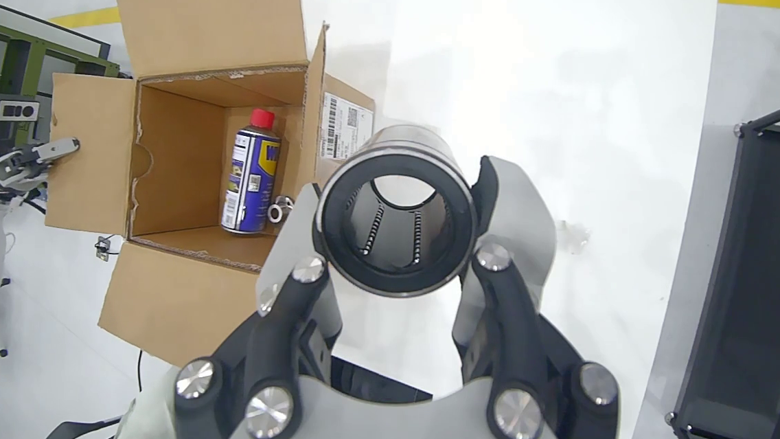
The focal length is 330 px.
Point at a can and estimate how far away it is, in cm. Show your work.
Location: (250, 172)
Endpoints: (241, 234), (263, 111)
Apparent size = sqrt((263 - 241)^2 + (234 - 111)^2) = 125 px
True size: about 19.4 cm
Depth = focal length * true size / apparent size = 330 * 19.4 / 125 = 51.2 cm
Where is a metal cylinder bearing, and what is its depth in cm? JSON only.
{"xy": [397, 222], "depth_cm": 14.7}
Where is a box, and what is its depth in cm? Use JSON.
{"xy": [89, 161], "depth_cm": 46.4}
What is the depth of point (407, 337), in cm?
46.8
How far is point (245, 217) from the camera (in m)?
0.51
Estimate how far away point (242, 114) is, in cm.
57.8
